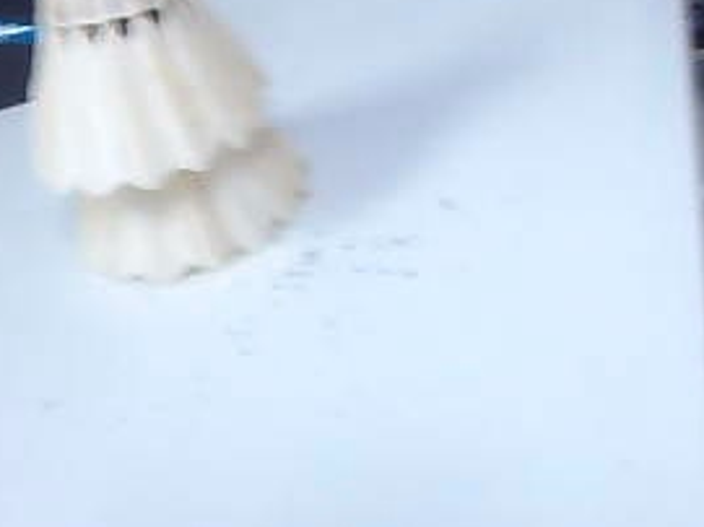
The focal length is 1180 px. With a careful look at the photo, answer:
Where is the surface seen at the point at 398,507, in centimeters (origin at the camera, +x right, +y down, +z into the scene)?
(0.9, 4.6, 22.6)

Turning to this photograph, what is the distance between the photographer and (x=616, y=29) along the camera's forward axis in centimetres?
35.2

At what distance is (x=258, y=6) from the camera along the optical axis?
1.400 feet

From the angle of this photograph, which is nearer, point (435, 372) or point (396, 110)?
point (435, 372)

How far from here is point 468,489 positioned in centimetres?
22.5

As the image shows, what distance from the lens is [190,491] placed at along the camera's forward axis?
0.24m

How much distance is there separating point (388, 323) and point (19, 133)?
0.571 feet

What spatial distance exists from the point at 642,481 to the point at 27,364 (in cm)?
15.0

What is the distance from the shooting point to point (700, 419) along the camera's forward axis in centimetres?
22.4

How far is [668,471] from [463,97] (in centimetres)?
15.5

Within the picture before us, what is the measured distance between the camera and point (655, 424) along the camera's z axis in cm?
22.6

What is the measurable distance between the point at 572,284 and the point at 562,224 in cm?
2.3

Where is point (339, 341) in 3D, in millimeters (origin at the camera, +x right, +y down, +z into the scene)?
(-3, 17, 269)

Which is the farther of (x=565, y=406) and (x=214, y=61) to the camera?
(x=214, y=61)

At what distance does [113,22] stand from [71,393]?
0.281ft

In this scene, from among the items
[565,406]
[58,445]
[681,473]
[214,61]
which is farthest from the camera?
[214,61]

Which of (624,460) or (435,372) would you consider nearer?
(624,460)

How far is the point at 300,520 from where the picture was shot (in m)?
0.23

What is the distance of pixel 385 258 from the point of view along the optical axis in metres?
0.29

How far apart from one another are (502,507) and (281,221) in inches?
4.58

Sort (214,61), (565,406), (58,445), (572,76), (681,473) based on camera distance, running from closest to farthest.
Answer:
(681,473) < (565,406) < (58,445) < (214,61) < (572,76)

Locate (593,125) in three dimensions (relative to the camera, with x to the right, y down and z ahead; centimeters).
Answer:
(6.5, -3.7, 31.3)

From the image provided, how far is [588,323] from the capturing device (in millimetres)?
253
